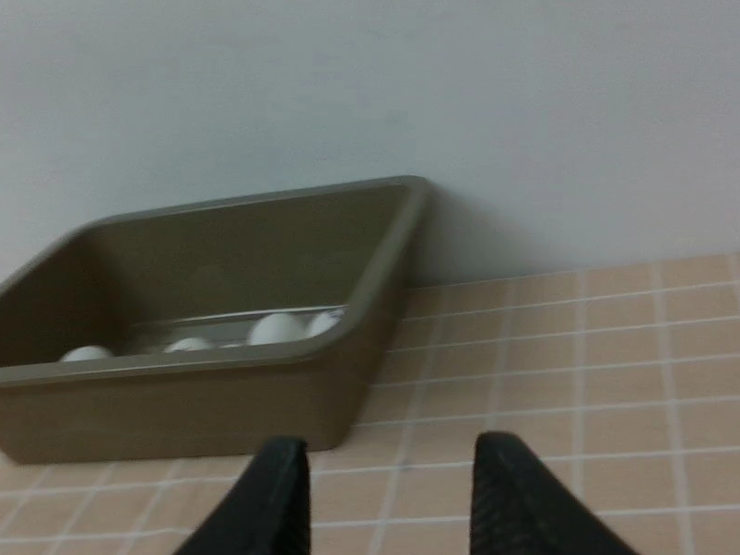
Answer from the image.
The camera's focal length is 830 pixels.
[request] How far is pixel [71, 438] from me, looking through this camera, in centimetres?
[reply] About 51.3 centimetres from the camera.
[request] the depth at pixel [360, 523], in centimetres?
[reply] Roughly 42.8 centimetres from the viewpoint.
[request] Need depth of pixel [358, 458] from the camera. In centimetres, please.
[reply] Pixel [358, 458] sits about 47.4 centimetres away.
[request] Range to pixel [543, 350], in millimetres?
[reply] 524 millimetres, roughly.
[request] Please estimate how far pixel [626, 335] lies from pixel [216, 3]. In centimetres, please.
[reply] ~35.2 centimetres
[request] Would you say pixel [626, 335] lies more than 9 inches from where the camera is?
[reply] Yes.
